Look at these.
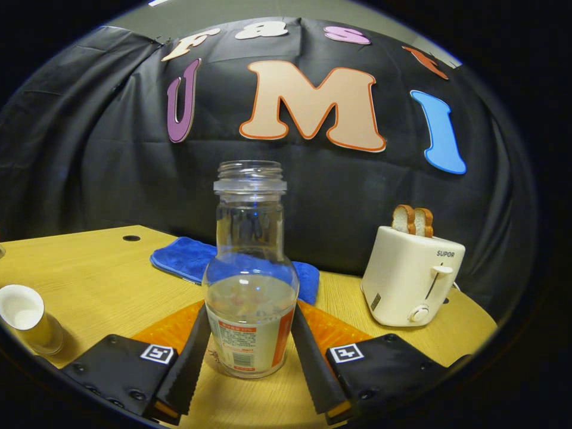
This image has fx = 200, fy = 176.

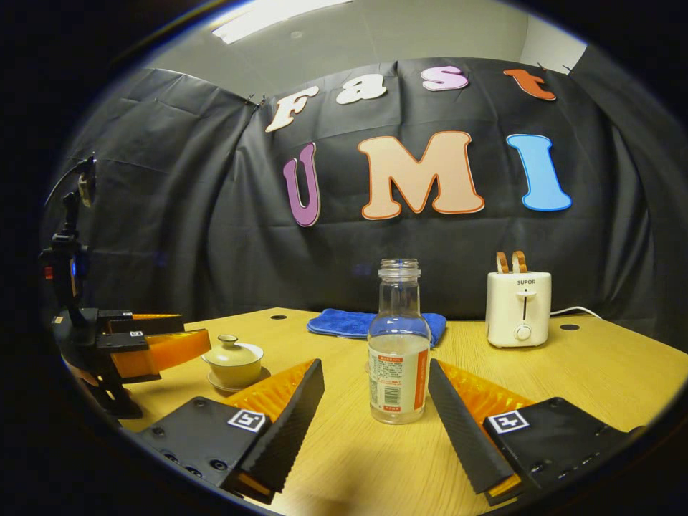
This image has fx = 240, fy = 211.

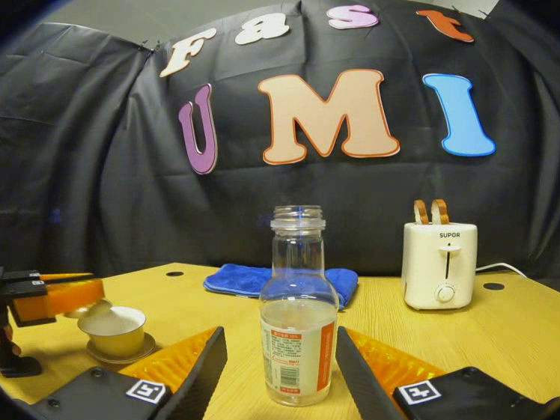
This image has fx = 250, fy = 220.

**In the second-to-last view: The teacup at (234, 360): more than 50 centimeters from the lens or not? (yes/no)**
no

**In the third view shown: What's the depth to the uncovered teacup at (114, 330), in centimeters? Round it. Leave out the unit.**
18

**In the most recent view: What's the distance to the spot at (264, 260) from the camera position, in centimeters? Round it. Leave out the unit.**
69

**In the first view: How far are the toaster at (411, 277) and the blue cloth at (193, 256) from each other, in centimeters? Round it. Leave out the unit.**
40

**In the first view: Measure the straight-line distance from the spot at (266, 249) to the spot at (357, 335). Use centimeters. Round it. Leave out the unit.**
8

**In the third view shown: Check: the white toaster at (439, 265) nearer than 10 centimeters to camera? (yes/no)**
no

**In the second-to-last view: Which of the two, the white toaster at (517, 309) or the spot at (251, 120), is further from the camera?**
spot at (251, 120)

